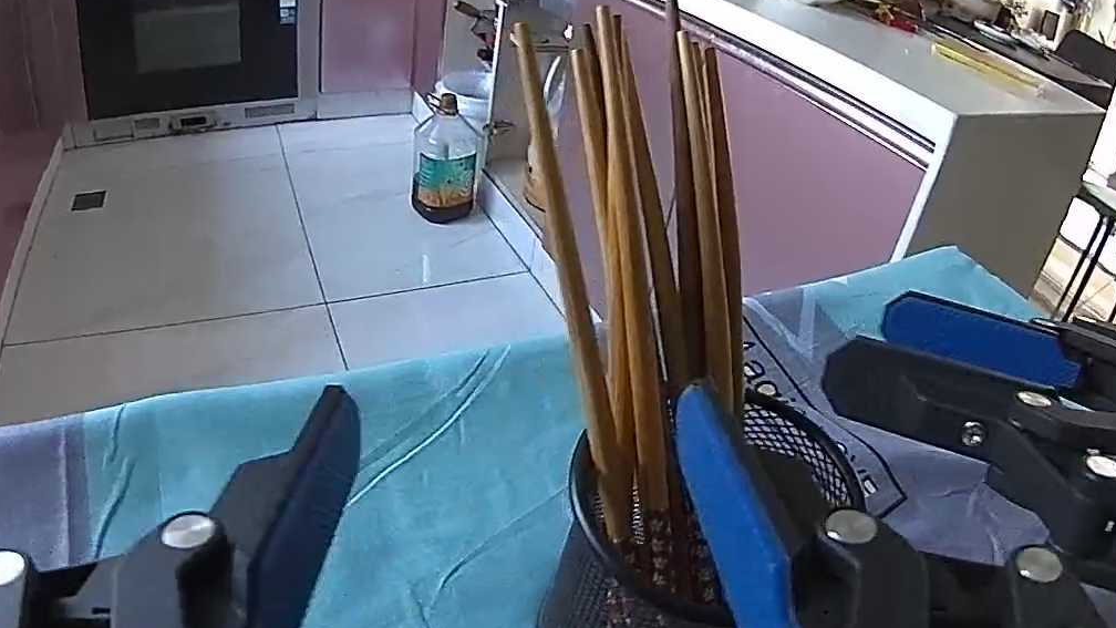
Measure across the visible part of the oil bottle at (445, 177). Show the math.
Physical size ≈ 33.3 cm
Edge pixels: (443, 223), (450, 105)
Apparent size = sqrt((450 - 443)^2 + (223 - 105)^2) = 118 px
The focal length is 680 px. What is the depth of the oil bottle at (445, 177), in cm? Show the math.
Distance = focal length * physical size / apparent size = 680 * 33.3 / 118 = 191.9 cm
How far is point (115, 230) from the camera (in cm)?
166.5
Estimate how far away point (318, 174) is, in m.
2.046
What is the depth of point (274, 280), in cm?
158.7
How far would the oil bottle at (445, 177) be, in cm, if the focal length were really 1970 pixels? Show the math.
Distance = focal length * physical size / apparent size = 1970 * 33.3 / 118 = 555.9 cm
